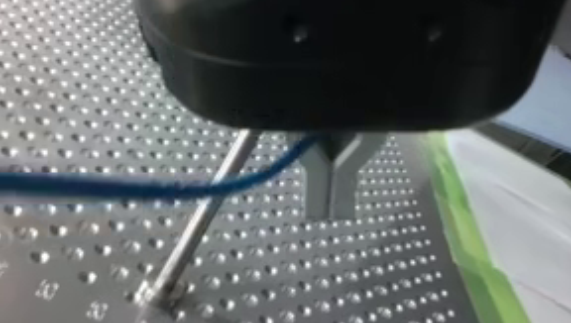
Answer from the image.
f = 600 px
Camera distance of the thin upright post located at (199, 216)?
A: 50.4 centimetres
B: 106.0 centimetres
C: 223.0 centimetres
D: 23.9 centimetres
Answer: D
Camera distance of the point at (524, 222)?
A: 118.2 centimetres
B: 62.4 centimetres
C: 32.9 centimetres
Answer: B
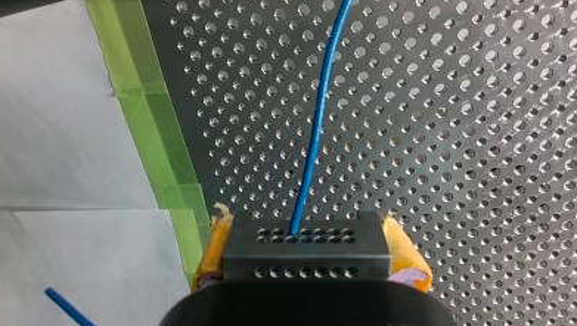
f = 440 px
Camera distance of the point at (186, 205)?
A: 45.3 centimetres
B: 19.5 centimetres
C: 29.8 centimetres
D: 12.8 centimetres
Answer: A
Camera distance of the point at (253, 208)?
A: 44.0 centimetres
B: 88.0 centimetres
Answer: A
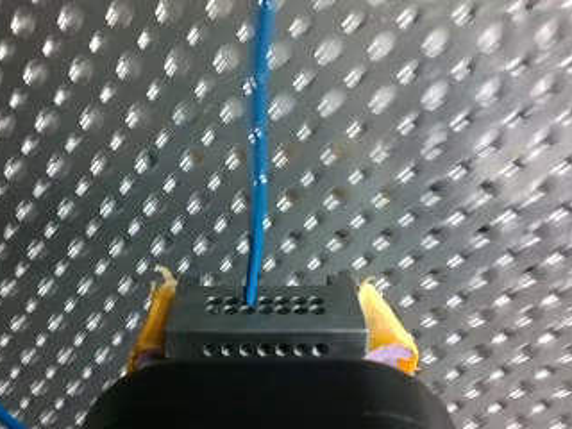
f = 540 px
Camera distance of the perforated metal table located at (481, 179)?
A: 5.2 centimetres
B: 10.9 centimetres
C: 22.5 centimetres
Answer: C
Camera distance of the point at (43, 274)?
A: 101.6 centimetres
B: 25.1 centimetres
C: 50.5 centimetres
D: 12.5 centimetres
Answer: B
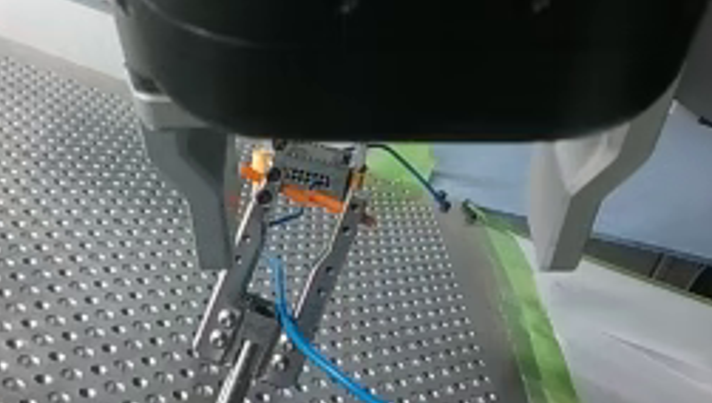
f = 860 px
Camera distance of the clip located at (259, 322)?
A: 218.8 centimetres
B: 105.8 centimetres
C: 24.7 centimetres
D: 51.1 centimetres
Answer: C
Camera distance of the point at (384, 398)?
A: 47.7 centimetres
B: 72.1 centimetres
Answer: A
